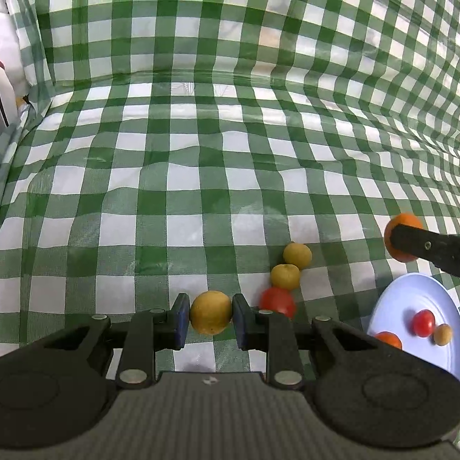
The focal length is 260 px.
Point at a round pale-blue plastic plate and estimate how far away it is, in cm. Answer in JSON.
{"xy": [413, 293], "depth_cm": 23.7}
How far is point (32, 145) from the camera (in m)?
0.261
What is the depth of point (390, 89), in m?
0.369
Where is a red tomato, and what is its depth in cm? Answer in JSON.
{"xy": [277, 299], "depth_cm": 20.6}
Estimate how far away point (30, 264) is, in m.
0.191
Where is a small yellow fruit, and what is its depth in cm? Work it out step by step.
Position in the image: (210, 312)
Edge pixels: (210, 290), (210, 334)
Size in the image = 334 - 290 = 44 px
True size ≈ 2.4 cm
Depth = focal length * true size / size in the image = 260 * 2.4 / 44 = 14.2 cm
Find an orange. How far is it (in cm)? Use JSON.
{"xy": [407, 219], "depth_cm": 15.8}
